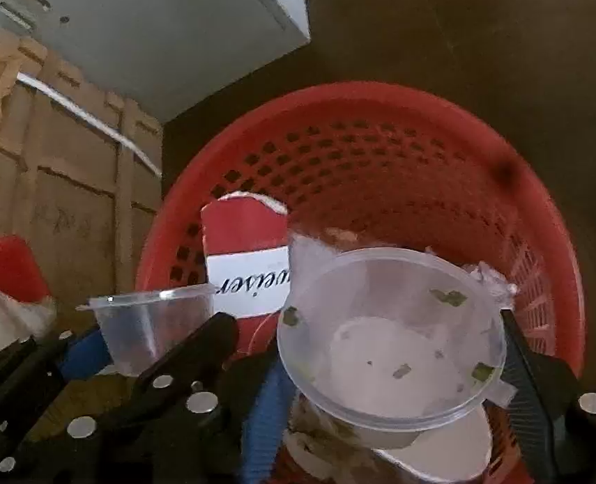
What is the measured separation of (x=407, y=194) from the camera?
21.2 cm

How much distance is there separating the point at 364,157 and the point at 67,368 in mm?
169

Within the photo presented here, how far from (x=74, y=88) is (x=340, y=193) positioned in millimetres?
903

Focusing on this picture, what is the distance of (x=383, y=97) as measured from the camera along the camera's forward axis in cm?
16.9

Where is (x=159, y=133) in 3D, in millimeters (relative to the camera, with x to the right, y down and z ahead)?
(-396, -289, 1128)

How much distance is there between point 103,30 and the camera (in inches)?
31.71

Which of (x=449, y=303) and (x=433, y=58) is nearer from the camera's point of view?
(x=449, y=303)

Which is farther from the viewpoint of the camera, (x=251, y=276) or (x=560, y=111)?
(x=560, y=111)

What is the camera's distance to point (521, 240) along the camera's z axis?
148mm

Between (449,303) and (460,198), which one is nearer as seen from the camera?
(449,303)

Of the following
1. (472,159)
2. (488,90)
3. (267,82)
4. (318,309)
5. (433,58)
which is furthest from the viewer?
(267,82)

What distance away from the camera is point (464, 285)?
10.1 centimetres

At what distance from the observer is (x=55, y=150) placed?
0.78 metres

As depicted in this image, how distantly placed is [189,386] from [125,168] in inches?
38.18

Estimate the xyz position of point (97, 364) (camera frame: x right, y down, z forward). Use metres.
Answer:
(-0.091, 0.054, 0.171)

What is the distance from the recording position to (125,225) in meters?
0.91

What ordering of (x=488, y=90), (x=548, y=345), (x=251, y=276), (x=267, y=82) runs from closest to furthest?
(x=548, y=345) < (x=251, y=276) < (x=488, y=90) < (x=267, y=82)

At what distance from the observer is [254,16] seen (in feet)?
2.82

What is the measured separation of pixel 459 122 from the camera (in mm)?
150

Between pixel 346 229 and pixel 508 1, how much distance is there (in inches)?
34.32

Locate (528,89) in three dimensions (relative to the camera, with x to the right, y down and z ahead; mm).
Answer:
(427, -292, 692)

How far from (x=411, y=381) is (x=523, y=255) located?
8.8cm

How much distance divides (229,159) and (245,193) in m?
0.02
